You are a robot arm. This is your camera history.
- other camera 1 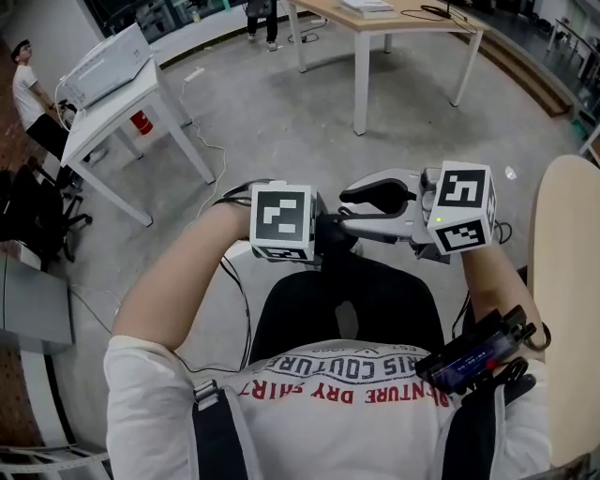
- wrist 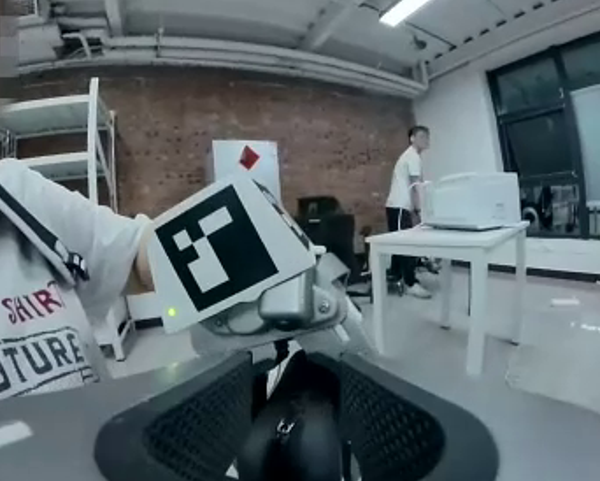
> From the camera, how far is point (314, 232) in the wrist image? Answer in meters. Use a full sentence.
In camera coordinates, point (314, 232) in the wrist image has a depth of 1.76 metres.
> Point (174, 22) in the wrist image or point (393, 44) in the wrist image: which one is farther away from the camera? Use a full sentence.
Given point (174, 22) in the wrist image and point (393, 44) in the wrist image, the farther one from the lens is point (393, 44) in the wrist image.
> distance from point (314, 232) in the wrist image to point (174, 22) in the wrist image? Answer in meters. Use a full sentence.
The segment joining point (314, 232) in the wrist image and point (174, 22) in the wrist image has a length of 2.38 metres.
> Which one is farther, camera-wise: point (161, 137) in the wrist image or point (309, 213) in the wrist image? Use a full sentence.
As for point (161, 137) in the wrist image and point (309, 213) in the wrist image, the farther away is point (161, 137) in the wrist image.
